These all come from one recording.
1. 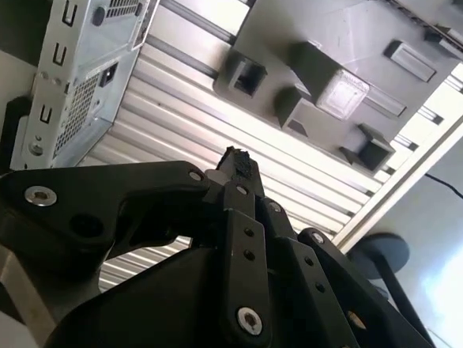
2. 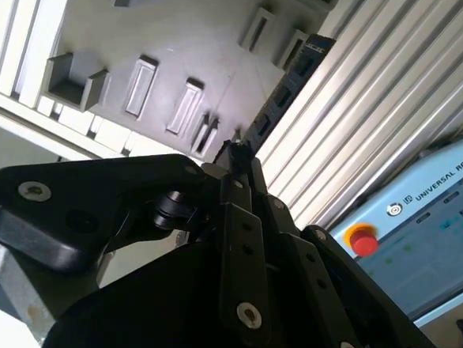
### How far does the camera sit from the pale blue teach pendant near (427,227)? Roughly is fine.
366 millimetres

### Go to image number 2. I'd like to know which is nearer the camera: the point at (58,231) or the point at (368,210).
the point at (58,231)

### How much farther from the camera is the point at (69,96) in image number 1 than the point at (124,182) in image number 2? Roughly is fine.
94 millimetres

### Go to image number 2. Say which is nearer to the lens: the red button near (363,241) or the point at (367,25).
the point at (367,25)

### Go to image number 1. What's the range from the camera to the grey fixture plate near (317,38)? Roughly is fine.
314 millimetres

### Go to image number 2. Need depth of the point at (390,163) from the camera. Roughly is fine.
356 millimetres

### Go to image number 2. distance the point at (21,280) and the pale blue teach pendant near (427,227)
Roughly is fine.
410 millimetres

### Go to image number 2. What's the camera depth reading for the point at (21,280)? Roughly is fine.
64 millimetres

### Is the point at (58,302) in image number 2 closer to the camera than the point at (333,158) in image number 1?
yes

